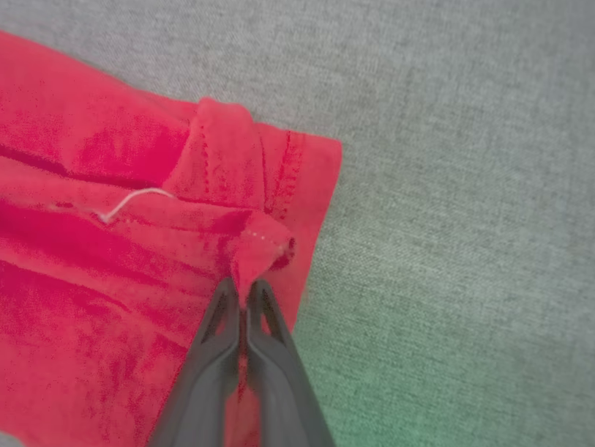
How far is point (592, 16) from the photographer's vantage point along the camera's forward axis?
15.1cm

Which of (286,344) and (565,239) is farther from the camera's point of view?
(565,239)

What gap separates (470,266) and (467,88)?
0.062 m

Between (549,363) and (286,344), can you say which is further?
(549,363)

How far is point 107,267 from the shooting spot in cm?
10.6

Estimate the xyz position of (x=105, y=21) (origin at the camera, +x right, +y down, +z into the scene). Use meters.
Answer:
(-0.072, -0.076, 0.125)

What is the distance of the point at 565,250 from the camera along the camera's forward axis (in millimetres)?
128

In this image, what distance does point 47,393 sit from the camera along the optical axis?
10.2cm

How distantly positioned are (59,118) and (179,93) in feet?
0.135

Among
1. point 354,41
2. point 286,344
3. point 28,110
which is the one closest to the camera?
point 286,344

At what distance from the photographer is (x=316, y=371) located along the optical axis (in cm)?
11.5

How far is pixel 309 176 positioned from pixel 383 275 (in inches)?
1.55

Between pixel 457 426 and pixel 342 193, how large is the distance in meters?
0.079

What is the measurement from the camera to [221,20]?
130 millimetres

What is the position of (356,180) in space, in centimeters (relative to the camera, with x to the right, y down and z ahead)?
(1.9, -1.4, 12.5)

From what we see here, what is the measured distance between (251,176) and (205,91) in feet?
0.137

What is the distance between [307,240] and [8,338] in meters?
0.103

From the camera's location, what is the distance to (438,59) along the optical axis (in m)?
0.137

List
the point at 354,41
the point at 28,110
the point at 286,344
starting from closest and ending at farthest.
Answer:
the point at 286,344
the point at 28,110
the point at 354,41

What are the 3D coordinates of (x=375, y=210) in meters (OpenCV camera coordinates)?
(0.025, -0.004, 0.124)

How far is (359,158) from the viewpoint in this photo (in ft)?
0.416

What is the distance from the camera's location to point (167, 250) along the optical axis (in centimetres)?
10.6

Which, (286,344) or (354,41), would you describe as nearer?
(286,344)
